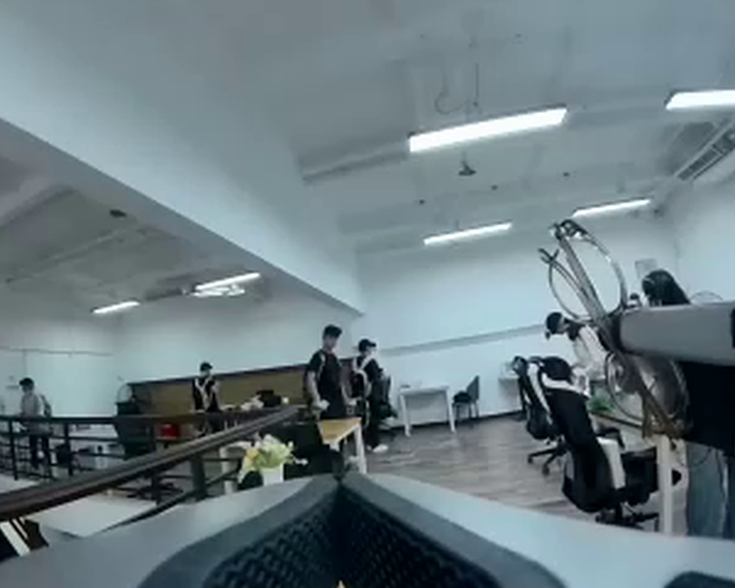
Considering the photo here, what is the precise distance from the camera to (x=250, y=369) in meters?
6.172

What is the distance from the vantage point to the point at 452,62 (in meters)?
2.936

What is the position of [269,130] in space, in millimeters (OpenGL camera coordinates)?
(-891, 1551, -3214)

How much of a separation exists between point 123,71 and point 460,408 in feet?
20.221

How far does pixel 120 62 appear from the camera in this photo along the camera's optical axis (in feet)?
4.401

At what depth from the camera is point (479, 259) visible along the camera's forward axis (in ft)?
20.437

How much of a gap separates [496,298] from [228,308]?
4712 millimetres

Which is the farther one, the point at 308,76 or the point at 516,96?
the point at 516,96

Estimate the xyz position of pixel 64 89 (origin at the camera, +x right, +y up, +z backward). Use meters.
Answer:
(-1.135, 0.807, -1.027)

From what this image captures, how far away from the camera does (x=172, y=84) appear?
5.740ft

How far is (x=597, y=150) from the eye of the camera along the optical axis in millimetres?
4594

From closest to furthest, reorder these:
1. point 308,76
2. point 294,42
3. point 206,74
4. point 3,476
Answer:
point 206,74
point 294,42
point 308,76
point 3,476

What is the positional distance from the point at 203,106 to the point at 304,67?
1.067 m

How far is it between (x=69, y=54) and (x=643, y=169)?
23.570 feet

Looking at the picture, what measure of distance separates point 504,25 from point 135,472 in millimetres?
3792

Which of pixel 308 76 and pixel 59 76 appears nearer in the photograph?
pixel 59 76

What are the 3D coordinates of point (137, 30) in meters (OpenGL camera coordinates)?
(-1.151, 1.397, -1.453)

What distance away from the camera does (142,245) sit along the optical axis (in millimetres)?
4911

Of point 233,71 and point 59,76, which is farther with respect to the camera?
point 233,71

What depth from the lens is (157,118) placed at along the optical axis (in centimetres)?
161.4

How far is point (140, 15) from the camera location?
4.790 feet

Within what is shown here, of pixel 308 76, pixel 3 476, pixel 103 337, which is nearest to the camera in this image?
pixel 308 76

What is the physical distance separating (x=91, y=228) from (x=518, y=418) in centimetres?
716.4
